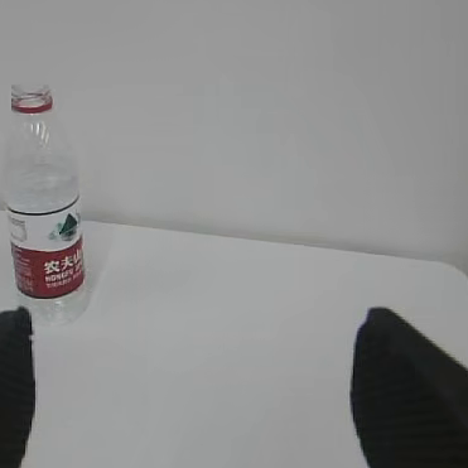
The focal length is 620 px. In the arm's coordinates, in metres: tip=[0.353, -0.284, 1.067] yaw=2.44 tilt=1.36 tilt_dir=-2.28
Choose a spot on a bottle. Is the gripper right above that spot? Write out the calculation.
Bottle: at (43, 194)
Going straight down, the gripper lands: below the picture
Error right in the picture ≈ -0.103 m
Error up in the picture ≈ 0.332 m
Picture right, in the arm's axes = (cos(yaw), sin(yaw)) = (cos(2.44), sin(2.44)) = (-0.764, 0.645)
Picture up, in the arm's axes = (-sin(yaw), cos(yaw)) = (-0.645, -0.764)
Move = error right × picture right + error up × picture up = -0.103 × (-0.764, 0.645) + 0.332 × (-0.645, -0.764) = (-0.135, -0.320) m
New position = tip + move = (0.353, -0.284) + (-0.135, -0.320) = (0.218, -0.604) m
Length of the move = √((-0.135)² + (-0.320)²) = 0.347 m
Lined up (within 0.02 m)? 0.347 ≥ 0.02, so no
